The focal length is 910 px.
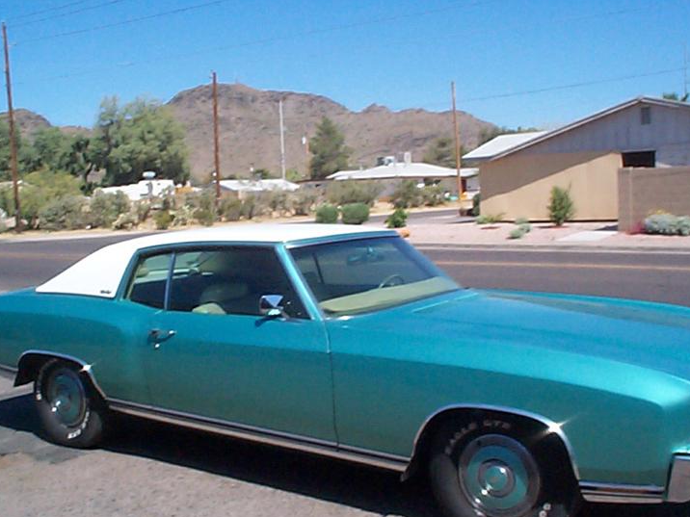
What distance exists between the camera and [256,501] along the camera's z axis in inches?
201

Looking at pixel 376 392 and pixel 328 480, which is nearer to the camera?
pixel 376 392

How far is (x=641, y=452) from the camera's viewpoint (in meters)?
3.82

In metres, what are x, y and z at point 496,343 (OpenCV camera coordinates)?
(0.72, 0.40, 4.30)

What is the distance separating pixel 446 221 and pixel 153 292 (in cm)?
3663

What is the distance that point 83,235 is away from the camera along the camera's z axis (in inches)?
1816

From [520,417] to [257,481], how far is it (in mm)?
1945

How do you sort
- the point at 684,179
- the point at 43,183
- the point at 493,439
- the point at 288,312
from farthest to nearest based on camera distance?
the point at 43,183 → the point at 684,179 → the point at 288,312 → the point at 493,439

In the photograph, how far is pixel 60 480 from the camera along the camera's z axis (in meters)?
5.63

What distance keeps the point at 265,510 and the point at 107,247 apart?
2.52 metres

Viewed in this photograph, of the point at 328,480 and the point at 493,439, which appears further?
the point at 328,480

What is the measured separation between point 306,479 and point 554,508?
5.80ft

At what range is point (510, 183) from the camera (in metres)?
36.9

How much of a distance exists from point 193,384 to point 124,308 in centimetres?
86

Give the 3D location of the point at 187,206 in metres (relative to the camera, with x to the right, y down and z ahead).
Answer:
(-9.32, -3.07, 54.30)

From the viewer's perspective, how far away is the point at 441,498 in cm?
442

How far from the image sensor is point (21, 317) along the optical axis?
6.36 metres

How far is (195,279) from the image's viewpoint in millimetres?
5673

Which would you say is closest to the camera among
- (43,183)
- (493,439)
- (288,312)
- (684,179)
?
(493,439)

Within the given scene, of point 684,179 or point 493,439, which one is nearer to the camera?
point 493,439

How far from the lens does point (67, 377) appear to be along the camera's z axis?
20.4 ft

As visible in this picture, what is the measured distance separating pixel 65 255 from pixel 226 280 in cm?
2473

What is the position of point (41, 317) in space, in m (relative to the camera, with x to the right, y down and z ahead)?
(-2.06, 0.40, 6.22)
